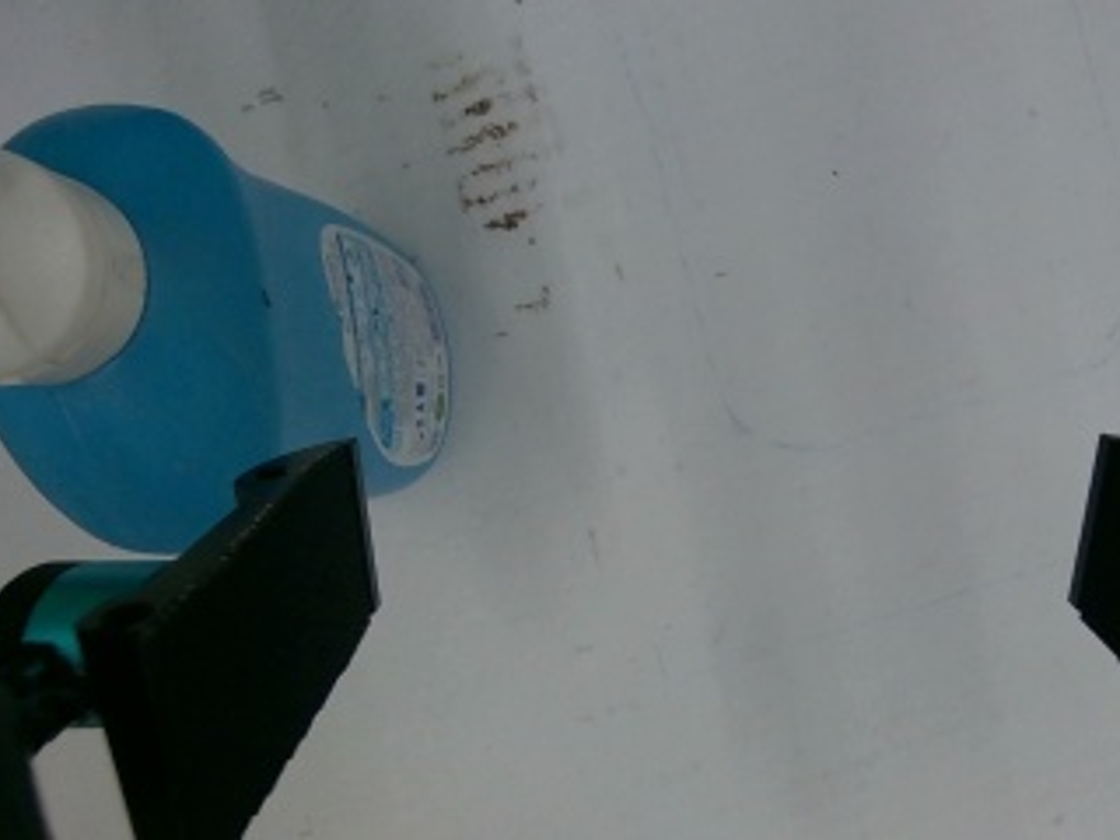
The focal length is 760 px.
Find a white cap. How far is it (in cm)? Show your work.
Location: (19, 250)
Endpoints: (22, 159), (22, 379)
Size in the image = 379 - 159 = 220 px
True size: about 3.0 cm
Distance = focal length * true size / size in the image = 760 * 3.0 / 220 = 10.4 cm
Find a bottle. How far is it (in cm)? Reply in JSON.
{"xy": [183, 327], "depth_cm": 12.4}
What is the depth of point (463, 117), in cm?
29.3
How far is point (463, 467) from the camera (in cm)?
29.5
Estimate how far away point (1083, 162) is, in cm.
30.2
